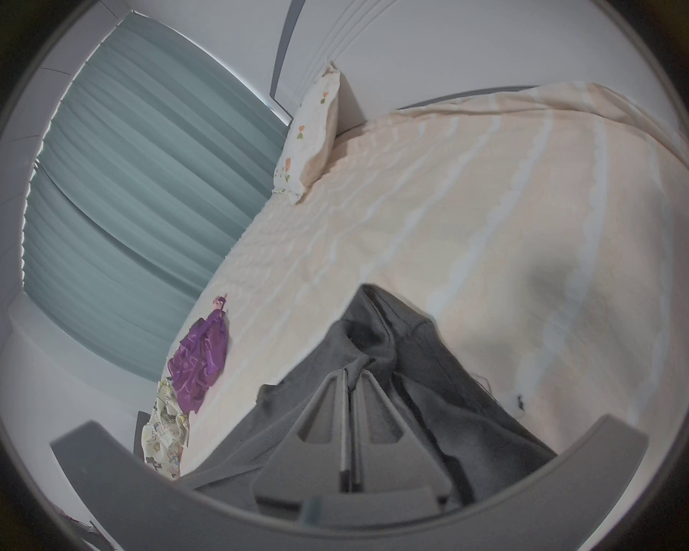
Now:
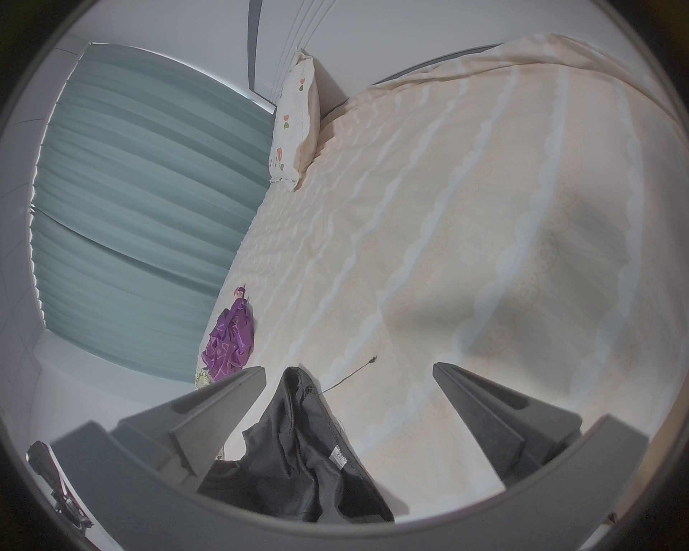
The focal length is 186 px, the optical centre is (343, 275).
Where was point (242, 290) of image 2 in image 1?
[223, 300]
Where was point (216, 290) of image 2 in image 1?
[197, 292]
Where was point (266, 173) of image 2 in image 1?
[269, 183]
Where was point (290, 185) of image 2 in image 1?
[293, 198]
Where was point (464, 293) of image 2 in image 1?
[503, 359]
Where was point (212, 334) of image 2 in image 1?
[182, 342]
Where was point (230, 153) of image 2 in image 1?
[237, 156]
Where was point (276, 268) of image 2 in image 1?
[263, 285]
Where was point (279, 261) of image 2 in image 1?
[267, 277]
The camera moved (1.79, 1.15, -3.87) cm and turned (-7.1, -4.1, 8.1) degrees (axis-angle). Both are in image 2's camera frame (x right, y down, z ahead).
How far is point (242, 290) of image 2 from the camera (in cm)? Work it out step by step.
In image 1: (223, 300)
Lens distortion: too large to triangulate
Depth by eye ~ 57.2 cm
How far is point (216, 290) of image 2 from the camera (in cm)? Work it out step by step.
In image 1: (197, 292)
Lens distortion: too large to triangulate
Depth by eye ~ 157.8 cm
